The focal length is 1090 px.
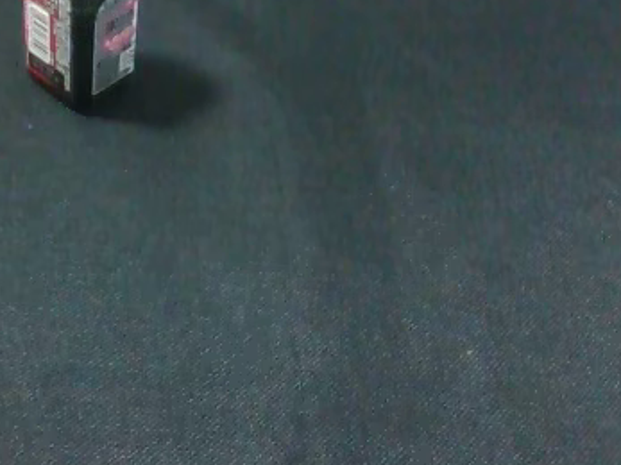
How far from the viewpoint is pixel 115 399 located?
0.429 metres

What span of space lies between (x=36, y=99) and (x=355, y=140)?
0.523 ft

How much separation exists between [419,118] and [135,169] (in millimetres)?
153

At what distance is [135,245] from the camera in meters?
0.479

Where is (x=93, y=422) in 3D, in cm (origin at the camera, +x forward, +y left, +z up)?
(42.0, 8.4, -7.4)

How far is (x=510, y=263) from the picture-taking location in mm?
513

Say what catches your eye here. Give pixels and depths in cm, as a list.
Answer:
- small box (81,9): 47.8 cm

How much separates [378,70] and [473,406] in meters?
0.205

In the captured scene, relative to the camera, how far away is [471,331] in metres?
0.484

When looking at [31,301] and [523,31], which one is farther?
[523,31]

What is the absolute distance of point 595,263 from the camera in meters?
0.524

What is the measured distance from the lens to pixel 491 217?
530 mm

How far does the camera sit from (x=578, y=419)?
465 millimetres

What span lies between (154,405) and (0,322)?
0.073m

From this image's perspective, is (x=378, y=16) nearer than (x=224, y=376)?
No

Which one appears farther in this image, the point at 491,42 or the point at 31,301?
the point at 491,42

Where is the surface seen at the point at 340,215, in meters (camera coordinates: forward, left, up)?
(0.514, -0.014, 0.008)

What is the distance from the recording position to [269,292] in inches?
18.77
